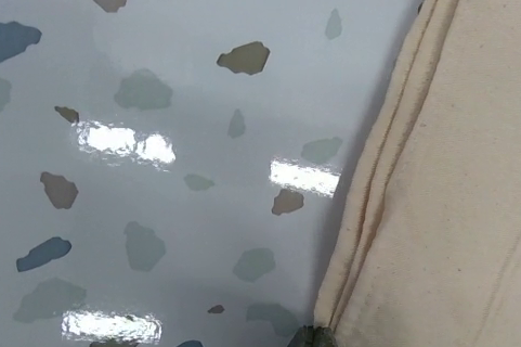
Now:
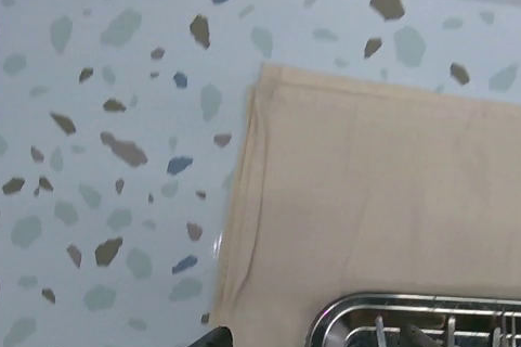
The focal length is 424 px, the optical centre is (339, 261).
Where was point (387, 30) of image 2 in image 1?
out of view
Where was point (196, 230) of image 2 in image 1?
[63, 187]
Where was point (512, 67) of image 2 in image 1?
out of view
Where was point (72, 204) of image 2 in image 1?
out of view
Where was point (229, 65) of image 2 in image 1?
out of view
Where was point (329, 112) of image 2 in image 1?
out of view
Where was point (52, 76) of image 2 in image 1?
out of view
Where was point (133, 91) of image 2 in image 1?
out of view
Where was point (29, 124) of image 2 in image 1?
out of view
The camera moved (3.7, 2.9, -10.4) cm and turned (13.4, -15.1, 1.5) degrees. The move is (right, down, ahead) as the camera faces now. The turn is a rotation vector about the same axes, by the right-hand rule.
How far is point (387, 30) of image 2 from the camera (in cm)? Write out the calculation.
In image 1: out of view, so can't triangulate
Estimated depth ≈ 24.2 cm
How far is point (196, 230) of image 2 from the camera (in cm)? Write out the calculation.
In image 1: (63, 187)
Lens distortion: small
With the camera's turn undone = (63, 187) rotated by (-13.4, 15.1, -1.5) degrees = (203, 295)
Shift in y = 295 - 230 = 65 px
Pixels from centre = 295 - 261 = 34 px
Depth = (focal length × move down - pixels from centre × move ahead) / shift = (424 × 2.9 - 34 × (-10.4)) / 65 = (1229.6 - (-353.6)) / 65 = 1583.2 / 65 = 24.4 cm
